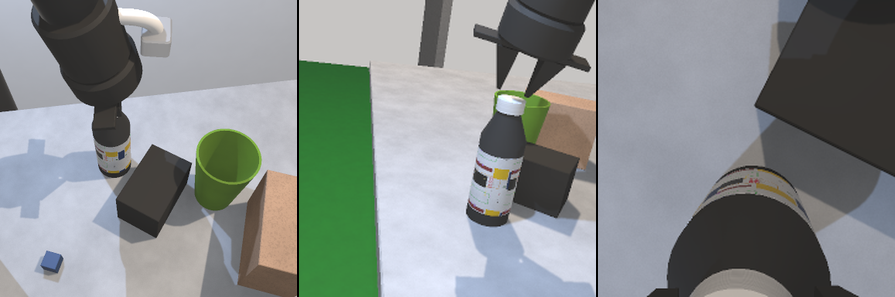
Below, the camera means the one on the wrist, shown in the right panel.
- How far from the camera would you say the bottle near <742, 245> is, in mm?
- ~126 millimeters.
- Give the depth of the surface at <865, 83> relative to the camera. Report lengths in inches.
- ~7.0 inches.
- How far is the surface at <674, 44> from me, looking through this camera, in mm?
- ~242 millimeters.
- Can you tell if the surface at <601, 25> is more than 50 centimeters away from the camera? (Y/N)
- N.
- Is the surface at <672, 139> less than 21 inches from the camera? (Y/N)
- Y.
